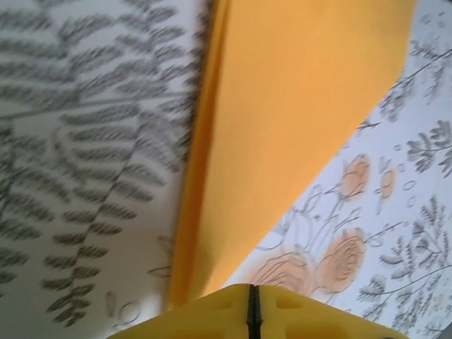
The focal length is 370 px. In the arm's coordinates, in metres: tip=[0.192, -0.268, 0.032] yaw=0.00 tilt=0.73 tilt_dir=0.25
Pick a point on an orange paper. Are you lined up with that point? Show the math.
Orange paper: at (313, 22)
Going straight down, the gripper lands at: (210, 269)
Gap right in the image ≈ 0.040 m
Gap up in the image ≈ 0.069 m
Image right, in the arm's axes = (cos(yaw), sin(yaw)) = (cos(0.00), sin(0.00)) = (1.000, 0.000)
Image up, in the arm's axes = (-sin(yaw), cos(yaw)) = (0.000, 1.000)
Move = gap right × image right + gap up × image up = 0.040 × (1.000, 0.000) + 0.069 × (0.000, 1.000) = (0.040, 0.069) m
Target = tip + move = (0.192, -0.268) + (0.040, 0.069) = (0.232, -0.199) m
Length of the move = √(0.040² + 0.069²) = 0.080 m
Lined up (within 0.02 m)? 0.080 ≥ 0.02, so no
